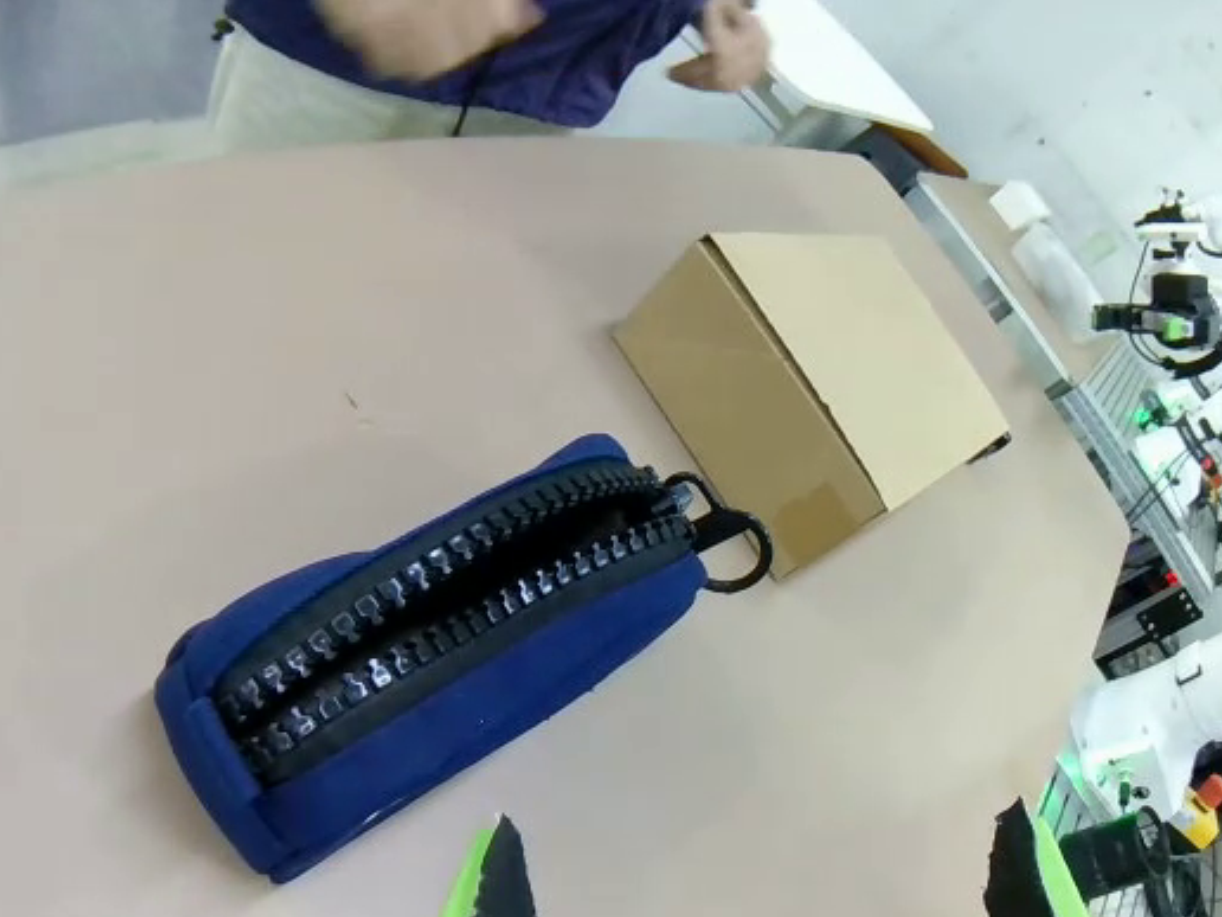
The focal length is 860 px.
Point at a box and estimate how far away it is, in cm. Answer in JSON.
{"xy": [794, 356], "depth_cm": 44.1}
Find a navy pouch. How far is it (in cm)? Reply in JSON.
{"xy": [363, 676], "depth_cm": 22.6}
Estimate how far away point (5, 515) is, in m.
0.235
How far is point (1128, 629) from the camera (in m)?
1.907
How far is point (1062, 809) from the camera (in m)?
0.880
